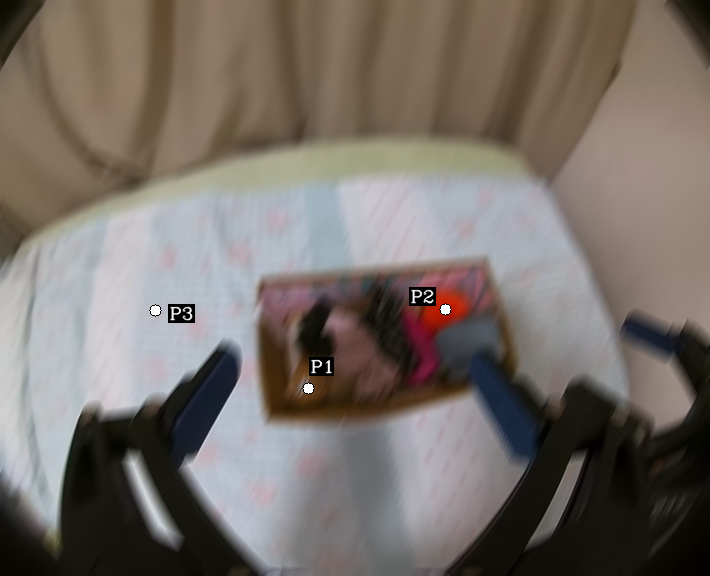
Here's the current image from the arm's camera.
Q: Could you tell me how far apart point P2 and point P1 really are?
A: It's about 209 millimetres.
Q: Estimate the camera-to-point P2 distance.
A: Roughly 361 millimetres.
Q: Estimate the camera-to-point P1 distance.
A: Close to 311 millimetres.
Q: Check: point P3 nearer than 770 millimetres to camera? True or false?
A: true
